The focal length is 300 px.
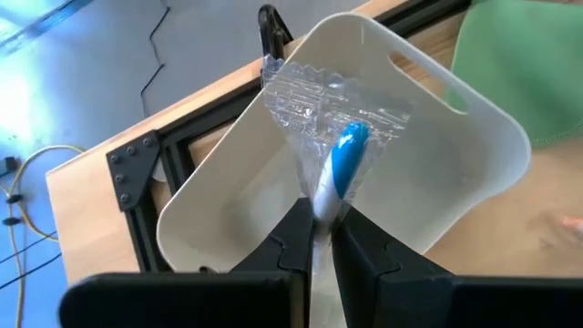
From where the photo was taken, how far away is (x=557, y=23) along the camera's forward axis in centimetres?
19.5

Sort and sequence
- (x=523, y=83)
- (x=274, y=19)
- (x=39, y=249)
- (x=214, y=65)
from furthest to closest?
(x=39, y=249) → (x=214, y=65) → (x=274, y=19) → (x=523, y=83)

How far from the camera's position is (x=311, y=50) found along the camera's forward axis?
7.02 inches

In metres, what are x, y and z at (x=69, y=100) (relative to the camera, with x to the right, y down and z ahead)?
(-1.146, -0.337, 1.497)

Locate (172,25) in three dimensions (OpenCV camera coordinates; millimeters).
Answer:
(-556, -651, 1350)

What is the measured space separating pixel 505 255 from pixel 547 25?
16.0cm

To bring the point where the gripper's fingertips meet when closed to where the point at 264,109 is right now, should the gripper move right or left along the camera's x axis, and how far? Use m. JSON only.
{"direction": "left", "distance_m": 0.029}

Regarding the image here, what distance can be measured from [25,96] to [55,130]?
312 mm

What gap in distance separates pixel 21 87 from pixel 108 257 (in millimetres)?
1918

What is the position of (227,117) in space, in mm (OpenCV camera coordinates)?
(-59, -44, 264)

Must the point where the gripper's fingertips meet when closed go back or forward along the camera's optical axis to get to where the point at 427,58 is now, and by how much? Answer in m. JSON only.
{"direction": "forward", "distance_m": 0.046}

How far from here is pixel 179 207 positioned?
194mm

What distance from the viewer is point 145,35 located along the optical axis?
1.390 meters

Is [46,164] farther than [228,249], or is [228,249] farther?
[46,164]

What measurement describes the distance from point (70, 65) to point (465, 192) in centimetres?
190.4

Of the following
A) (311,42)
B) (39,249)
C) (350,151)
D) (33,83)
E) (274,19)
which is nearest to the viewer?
(350,151)

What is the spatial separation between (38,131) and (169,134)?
1771 mm

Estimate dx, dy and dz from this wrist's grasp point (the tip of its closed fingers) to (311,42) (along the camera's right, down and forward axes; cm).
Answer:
(0.1, -9.3, 6.6)

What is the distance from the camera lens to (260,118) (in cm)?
19.5

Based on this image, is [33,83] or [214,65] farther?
[33,83]

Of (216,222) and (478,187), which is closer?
(478,187)

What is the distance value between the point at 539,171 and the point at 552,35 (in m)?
0.092

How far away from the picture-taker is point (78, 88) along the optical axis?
1.484m

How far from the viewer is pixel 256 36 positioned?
1.226 meters

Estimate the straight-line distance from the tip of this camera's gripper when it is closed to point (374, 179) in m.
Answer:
0.133

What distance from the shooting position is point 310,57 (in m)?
0.181

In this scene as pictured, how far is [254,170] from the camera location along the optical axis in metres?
0.239
